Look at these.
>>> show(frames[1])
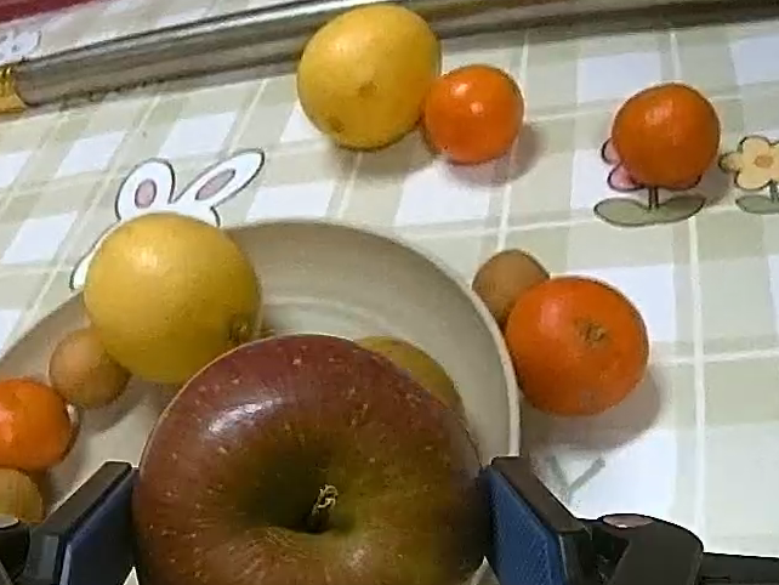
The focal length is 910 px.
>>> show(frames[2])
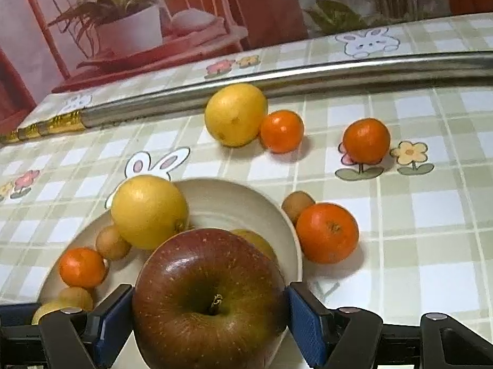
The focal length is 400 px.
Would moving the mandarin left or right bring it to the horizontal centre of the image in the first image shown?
left

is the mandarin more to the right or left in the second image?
right

